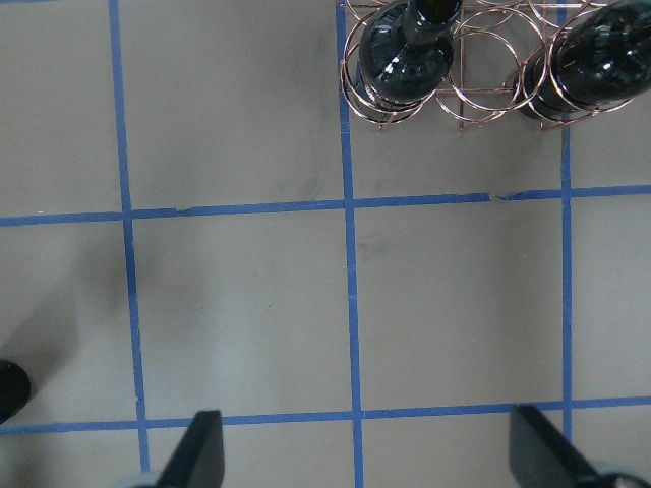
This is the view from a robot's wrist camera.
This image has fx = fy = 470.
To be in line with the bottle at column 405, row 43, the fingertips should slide 39 mm right.
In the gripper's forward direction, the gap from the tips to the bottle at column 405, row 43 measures 167 mm.
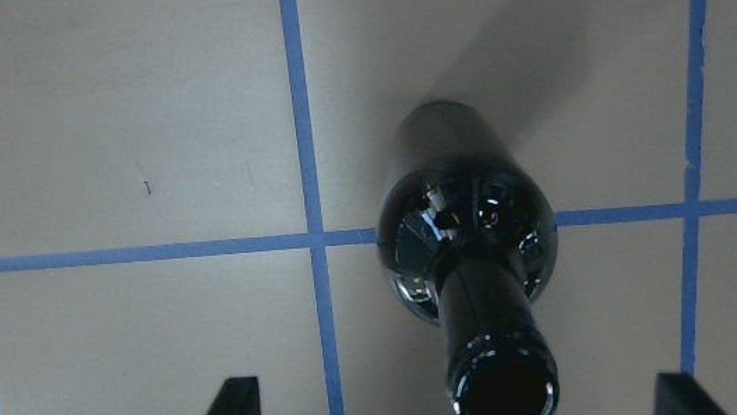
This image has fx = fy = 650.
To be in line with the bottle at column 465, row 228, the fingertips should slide 10 mm right.
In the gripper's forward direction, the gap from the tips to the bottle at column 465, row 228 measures 76 mm.
